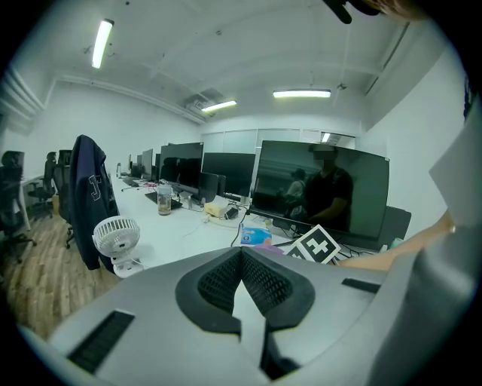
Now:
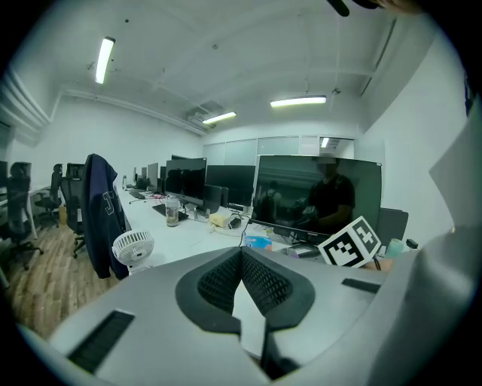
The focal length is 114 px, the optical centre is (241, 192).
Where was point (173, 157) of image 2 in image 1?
[169, 144]
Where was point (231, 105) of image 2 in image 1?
[232, 93]
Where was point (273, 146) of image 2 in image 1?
[272, 138]
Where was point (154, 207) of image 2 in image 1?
[146, 195]
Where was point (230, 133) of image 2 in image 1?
[230, 123]
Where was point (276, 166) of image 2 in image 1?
[280, 153]
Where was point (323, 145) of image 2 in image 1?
[324, 141]
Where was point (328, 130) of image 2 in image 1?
[330, 126]
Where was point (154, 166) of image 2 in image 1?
[149, 152]
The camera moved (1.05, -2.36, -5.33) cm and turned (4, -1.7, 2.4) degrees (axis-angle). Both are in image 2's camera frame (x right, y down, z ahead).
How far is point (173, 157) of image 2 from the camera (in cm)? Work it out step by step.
In image 1: (169, 144)
Lens distortion: too large to triangulate
Estimated depth: about 382.4 cm
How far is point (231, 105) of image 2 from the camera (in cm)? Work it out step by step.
In image 1: (232, 93)
Lens distortion: too large to triangulate
Estimated depth: about 346.8 cm
